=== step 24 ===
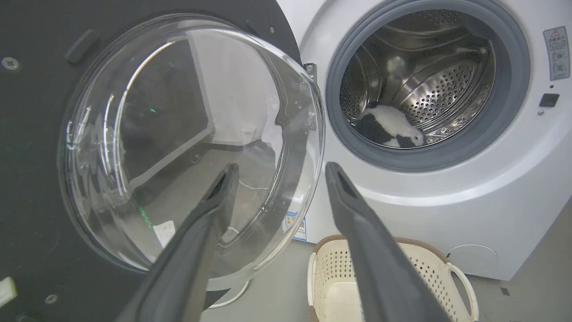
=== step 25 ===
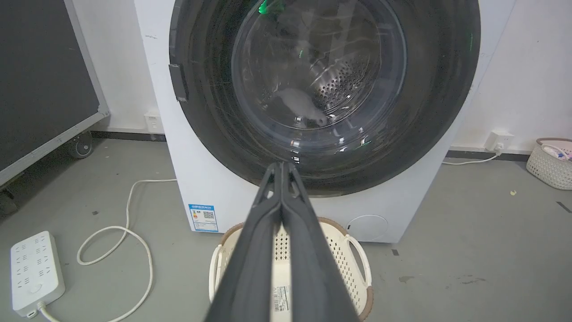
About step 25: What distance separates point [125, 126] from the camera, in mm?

1092mm.

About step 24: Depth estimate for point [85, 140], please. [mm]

162mm.

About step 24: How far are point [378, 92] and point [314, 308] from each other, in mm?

679mm.

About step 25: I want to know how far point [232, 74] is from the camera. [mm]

405mm.

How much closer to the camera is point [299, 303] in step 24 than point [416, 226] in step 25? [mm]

164mm.

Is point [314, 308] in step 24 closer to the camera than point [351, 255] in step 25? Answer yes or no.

Yes.

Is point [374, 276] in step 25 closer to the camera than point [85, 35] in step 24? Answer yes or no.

No.

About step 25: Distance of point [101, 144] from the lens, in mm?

1092mm.

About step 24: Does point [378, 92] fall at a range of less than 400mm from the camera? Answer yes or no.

No.

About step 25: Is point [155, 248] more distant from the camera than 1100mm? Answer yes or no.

No.

